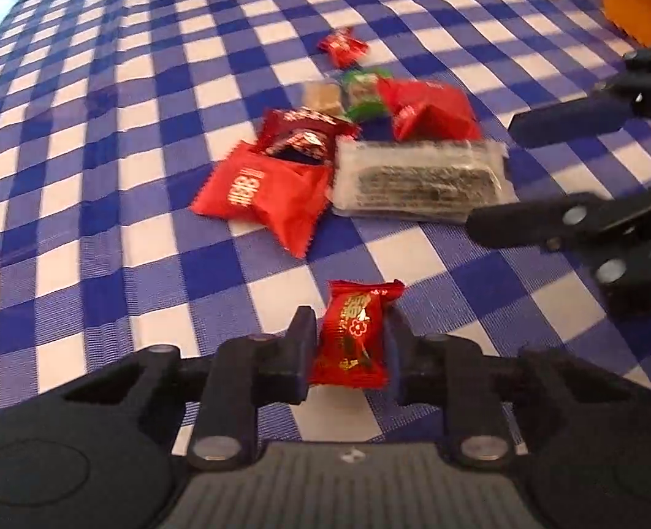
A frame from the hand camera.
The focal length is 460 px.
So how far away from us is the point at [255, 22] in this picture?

About 32.7 centimetres.

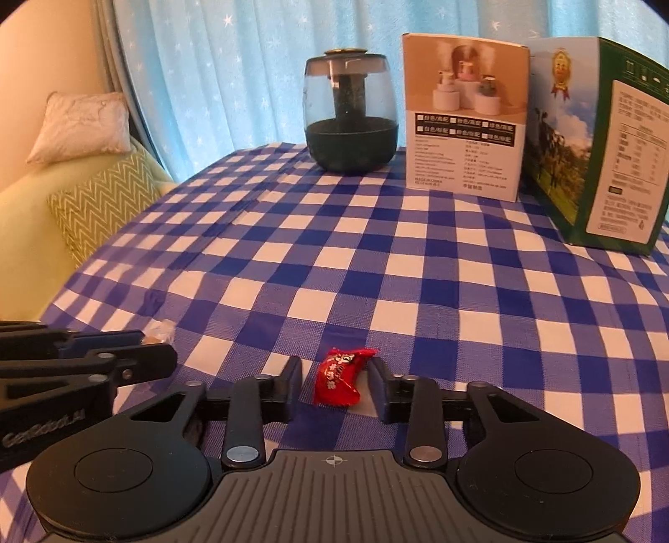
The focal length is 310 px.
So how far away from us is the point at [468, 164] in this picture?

About 29.7 centimetres.

